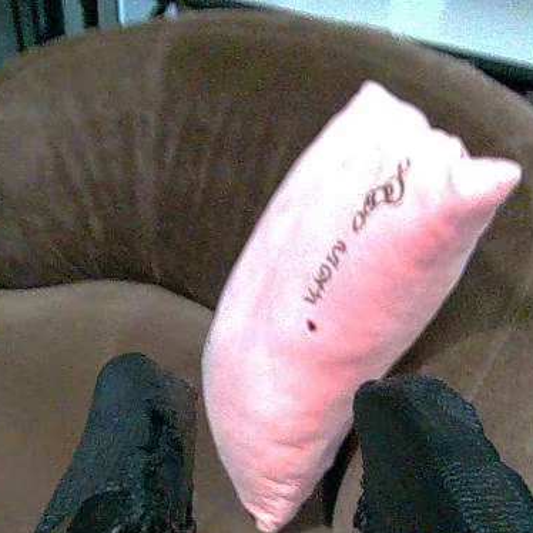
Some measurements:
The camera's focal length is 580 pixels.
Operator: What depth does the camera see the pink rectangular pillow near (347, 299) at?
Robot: 44.1 cm
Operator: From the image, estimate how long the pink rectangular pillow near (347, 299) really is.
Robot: 35.2 cm
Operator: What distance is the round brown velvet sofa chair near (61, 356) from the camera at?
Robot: 71.6 cm
